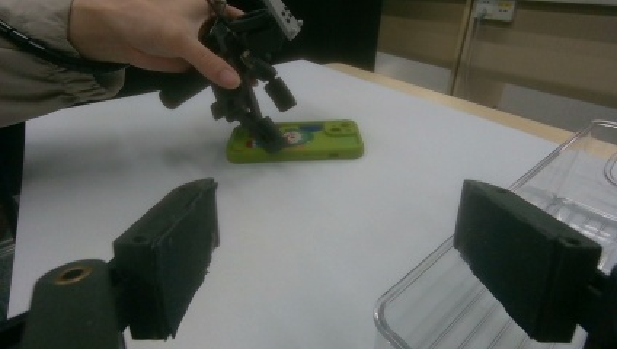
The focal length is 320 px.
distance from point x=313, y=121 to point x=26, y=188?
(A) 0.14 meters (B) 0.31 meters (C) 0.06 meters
(B) 0.31 meters
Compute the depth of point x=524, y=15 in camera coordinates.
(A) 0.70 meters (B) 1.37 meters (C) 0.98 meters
(B) 1.37 meters
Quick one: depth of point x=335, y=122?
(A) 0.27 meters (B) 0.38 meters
(B) 0.38 meters
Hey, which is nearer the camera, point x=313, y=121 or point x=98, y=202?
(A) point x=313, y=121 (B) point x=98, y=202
(B) point x=98, y=202
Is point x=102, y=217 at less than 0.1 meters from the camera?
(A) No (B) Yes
(A) No
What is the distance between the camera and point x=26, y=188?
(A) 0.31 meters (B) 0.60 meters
(A) 0.31 meters
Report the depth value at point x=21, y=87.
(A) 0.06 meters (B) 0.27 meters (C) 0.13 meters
(B) 0.27 meters
